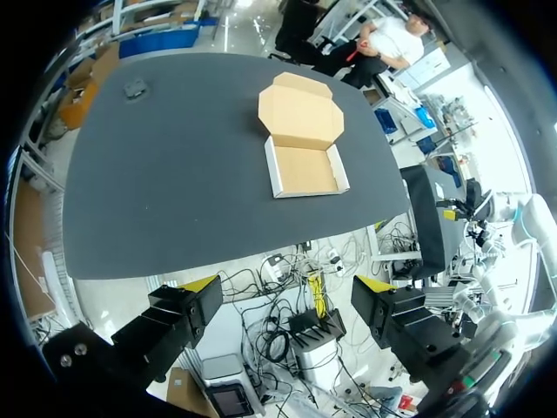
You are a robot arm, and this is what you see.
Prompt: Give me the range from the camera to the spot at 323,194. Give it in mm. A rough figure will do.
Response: 462 mm

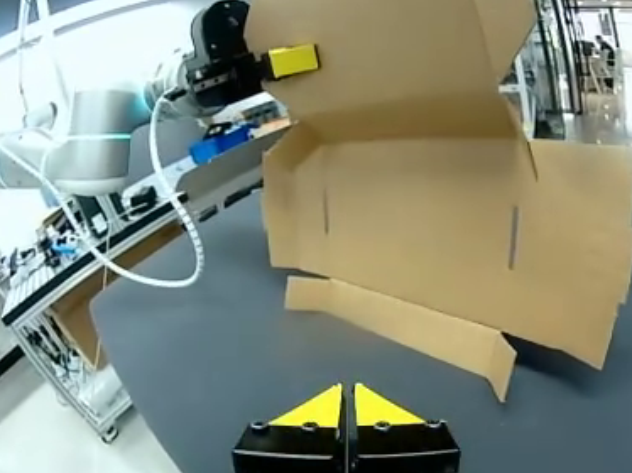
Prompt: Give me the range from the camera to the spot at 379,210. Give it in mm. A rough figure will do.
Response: 301 mm

